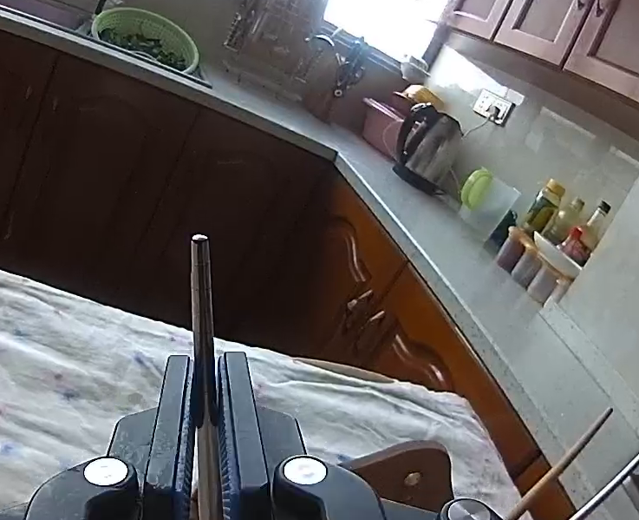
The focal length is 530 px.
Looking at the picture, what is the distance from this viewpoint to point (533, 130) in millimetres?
1505

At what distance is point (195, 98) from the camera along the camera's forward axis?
1.16 meters

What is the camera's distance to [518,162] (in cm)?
152.5

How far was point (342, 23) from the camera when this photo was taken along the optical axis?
6.146 ft

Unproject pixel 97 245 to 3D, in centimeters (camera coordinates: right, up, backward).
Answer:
(-55.7, 3.5, -127.0)

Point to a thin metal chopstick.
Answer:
(200,296)

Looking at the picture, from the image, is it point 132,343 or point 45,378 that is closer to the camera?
point 45,378

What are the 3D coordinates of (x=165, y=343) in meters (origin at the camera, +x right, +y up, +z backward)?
(-0.128, -0.071, -0.435)

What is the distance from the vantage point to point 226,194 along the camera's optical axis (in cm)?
129.7

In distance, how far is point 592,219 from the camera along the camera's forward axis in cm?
120.1

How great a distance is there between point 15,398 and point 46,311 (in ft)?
0.32

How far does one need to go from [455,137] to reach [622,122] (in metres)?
0.50

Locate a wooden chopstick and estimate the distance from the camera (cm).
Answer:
(563, 465), 22.1 cm

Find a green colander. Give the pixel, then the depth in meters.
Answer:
[148, 35], 1.340 meters

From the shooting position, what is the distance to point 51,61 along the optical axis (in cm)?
100.9

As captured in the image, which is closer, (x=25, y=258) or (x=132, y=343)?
(x=132, y=343)

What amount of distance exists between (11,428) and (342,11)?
1898 mm

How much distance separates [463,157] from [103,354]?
1.56 meters

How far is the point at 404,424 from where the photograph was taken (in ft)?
1.74

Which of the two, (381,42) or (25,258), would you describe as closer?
(25,258)
